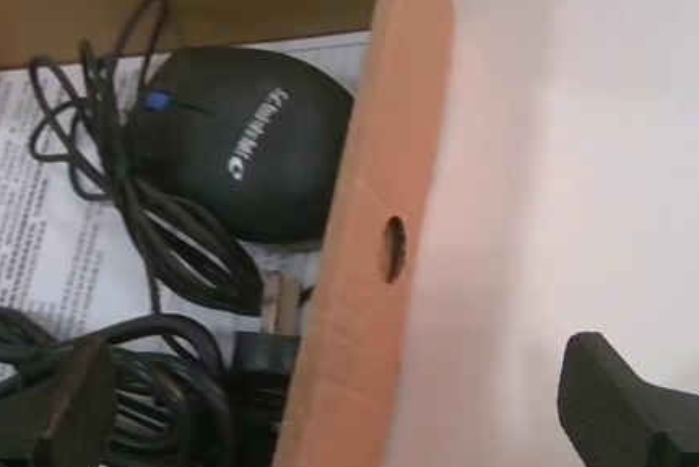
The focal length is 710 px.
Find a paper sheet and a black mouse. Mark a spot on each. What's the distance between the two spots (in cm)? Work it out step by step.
Paper sheet: pixel (33, 253), depth: about 28.9 cm
Black mouse: pixel (239, 121), depth: about 21.4 cm
Difference across the image: about 9.6 cm
Depth difference = 28.9 - 21.4 = 7.5 cm
Distance = sqrt(difference across the image^2 + depth difference^2) = sqrt(9.6^2 + 7.5^2) = 12.2 cm
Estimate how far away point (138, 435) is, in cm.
21.0
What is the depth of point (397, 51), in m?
0.184
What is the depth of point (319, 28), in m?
0.254
